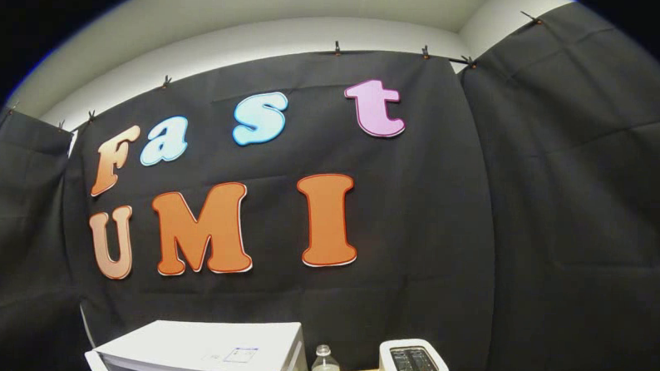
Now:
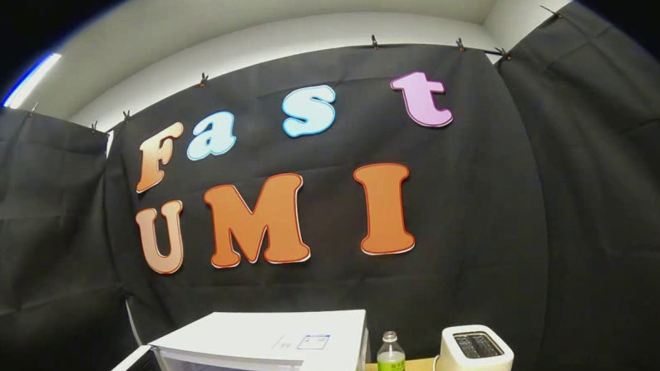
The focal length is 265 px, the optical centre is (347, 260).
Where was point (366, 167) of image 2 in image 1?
[311, 177]
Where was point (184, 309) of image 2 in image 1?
[131, 316]
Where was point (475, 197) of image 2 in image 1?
[420, 209]
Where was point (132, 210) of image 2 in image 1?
[86, 214]
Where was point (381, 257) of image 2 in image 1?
[322, 269]
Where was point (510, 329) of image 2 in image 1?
[454, 344]
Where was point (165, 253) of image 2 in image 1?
[115, 258]
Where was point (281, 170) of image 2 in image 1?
[226, 179]
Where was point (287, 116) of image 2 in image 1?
[237, 124]
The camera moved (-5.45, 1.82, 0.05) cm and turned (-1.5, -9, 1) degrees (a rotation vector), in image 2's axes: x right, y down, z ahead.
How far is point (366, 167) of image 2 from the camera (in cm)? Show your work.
In image 1: (311, 177)
Lens distortion: too large to triangulate
Depth by eye: about 76.6 cm
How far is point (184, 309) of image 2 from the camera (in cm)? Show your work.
In image 1: (131, 316)
Lens distortion: too large to triangulate
Depth by eye: about 88.9 cm
